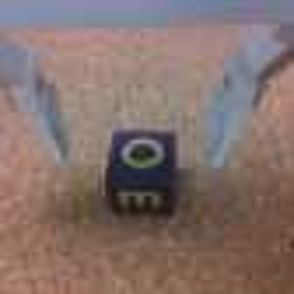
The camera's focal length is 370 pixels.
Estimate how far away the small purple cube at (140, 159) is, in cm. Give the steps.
Real size ≈ 4.4 cm
Edge pixels: (140, 131), (140, 211)
Apparent size = 211 − 131 = 80 px
Depth = focal length × real size ÷ apparent size = 370 × 4.4 ÷ 80 = 20.4 cm
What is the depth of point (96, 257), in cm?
19.6
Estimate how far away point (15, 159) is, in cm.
23.8
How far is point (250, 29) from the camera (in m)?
0.31
